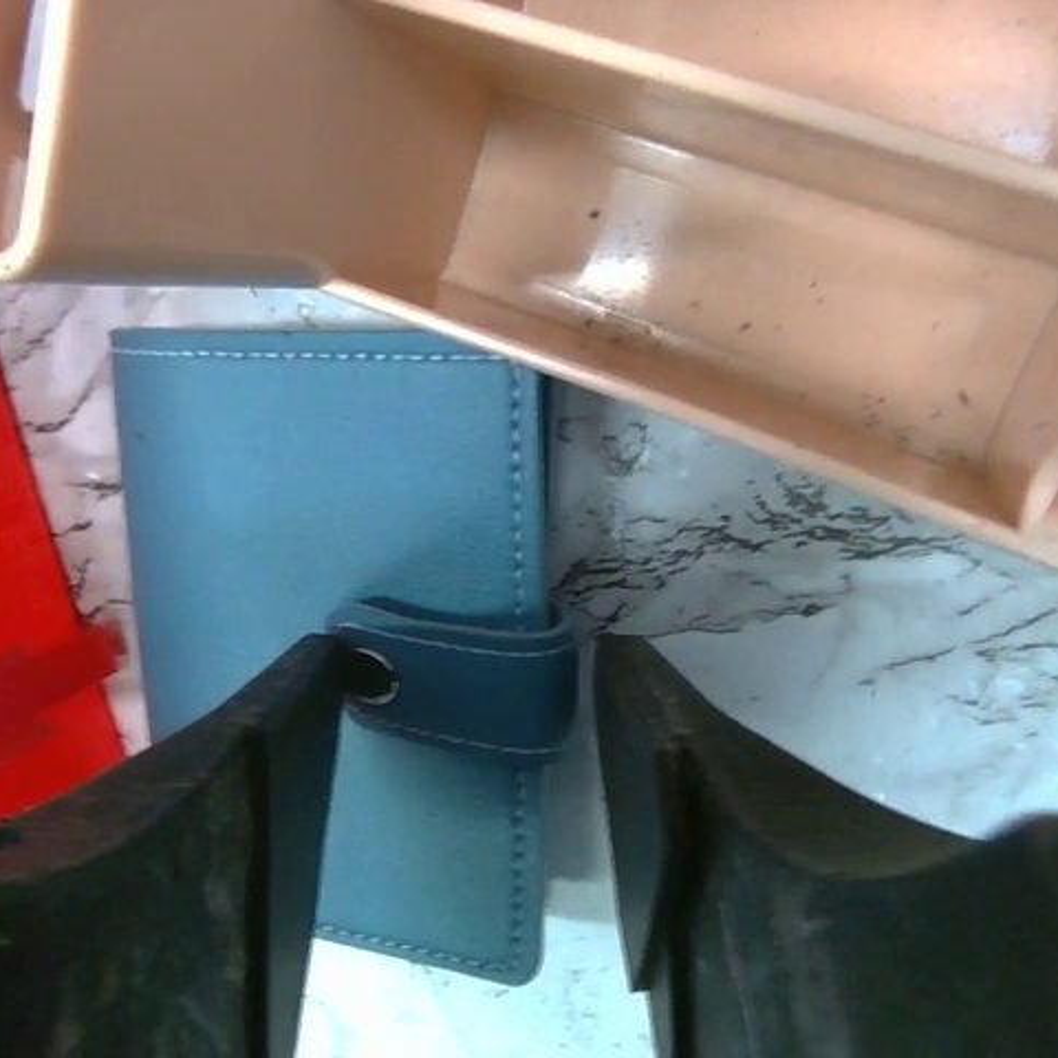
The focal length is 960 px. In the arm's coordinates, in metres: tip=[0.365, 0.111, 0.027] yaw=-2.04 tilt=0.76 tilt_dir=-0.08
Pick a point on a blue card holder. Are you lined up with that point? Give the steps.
Blue card holder: at (331, 450)
Where the gripper would land if it went straight down: (472, 653)
Offset right in the picture ~ -0.020 m
Offset up in the picture ~ 0.031 m
Picture right, in the arm's axes = (cos(yaw), sin(yaw)) = (cos(-2.04), sin(-2.04)) = (-0.452, -0.892)
Picture up, in the arm's axes = (-sin(yaw), cos(yaw)) = (0.892, -0.452)
Move = offset right * picture right + offset up * picture up = -0.020 * (-0.452, -0.892) + 0.031 * (0.892, -0.452) = (0.037, 0.004) m
Goal = tip + move = (0.365, 0.111) + (0.037, 0.004) = (0.402, 0.115) m
Distance to move = sqrt(0.037**2 + 0.004**2) = 0.037 m
Lined up (within 0.02 m)? 0.037 >= 0.02, so no
